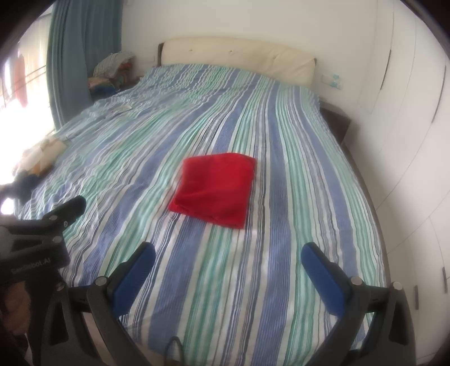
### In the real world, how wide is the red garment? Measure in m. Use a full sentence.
Edge to edge, the red garment spans 0.179 m.

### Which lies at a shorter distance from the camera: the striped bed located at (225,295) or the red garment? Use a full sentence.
Of the striped bed and the red garment, the one in front from the camera's view is the striped bed.

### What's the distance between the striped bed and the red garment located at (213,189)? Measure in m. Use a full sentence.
The distance of the striped bed from the red garment is about 0.238 m.

